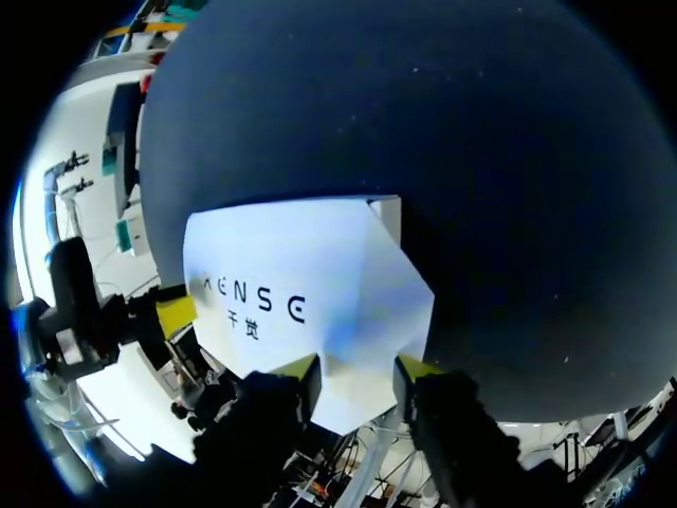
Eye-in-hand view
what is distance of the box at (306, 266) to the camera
roughly 11.0 centimeters
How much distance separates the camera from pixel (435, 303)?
roughly 14.2 centimeters
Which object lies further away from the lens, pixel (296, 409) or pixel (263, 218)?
pixel (263, 218)
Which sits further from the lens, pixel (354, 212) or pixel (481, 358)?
pixel (481, 358)
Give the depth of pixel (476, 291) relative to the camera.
roughly 12.6 centimeters
